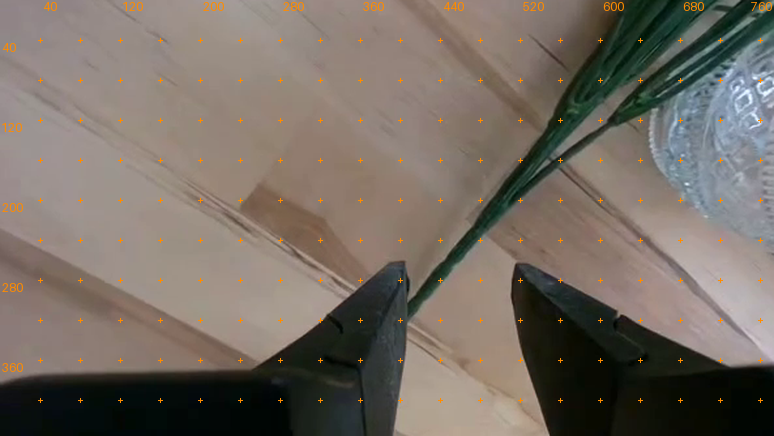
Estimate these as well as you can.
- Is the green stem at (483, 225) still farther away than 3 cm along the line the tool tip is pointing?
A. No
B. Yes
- B
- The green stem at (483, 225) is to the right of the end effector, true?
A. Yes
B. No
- A
